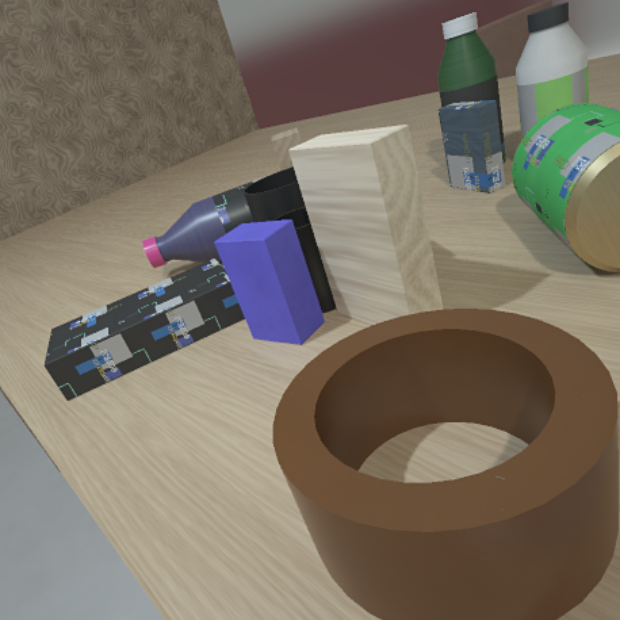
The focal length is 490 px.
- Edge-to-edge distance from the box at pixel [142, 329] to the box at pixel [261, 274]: 26 millimeters
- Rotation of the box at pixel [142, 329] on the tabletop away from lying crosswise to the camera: 24 deg
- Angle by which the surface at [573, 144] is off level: 33 deg
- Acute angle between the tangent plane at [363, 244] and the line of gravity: 0 deg
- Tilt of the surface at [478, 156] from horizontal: 89 deg
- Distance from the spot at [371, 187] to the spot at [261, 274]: 87 millimeters
